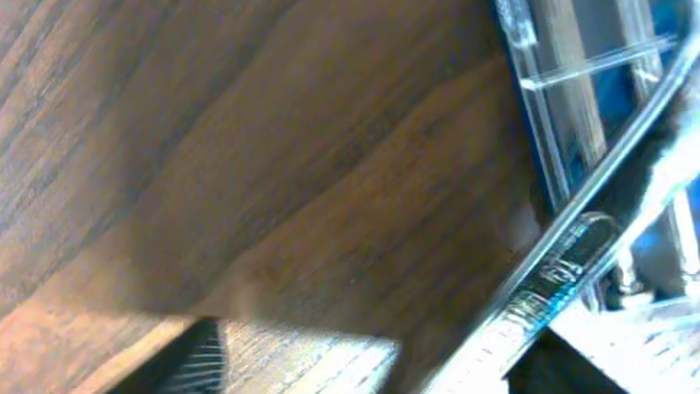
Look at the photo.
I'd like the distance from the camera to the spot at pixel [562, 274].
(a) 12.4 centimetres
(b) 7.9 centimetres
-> (b) 7.9 centimetres
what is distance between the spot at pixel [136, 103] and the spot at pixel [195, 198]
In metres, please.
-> 0.024 metres
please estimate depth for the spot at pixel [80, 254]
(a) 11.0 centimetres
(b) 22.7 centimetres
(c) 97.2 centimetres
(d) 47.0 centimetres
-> (a) 11.0 centimetres
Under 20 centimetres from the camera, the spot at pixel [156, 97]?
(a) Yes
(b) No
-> (a) Yes
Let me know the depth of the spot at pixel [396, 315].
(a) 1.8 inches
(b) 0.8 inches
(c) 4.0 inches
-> (c) 4.0 inches
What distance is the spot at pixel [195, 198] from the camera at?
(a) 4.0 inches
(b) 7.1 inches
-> (a) 4.0 inches
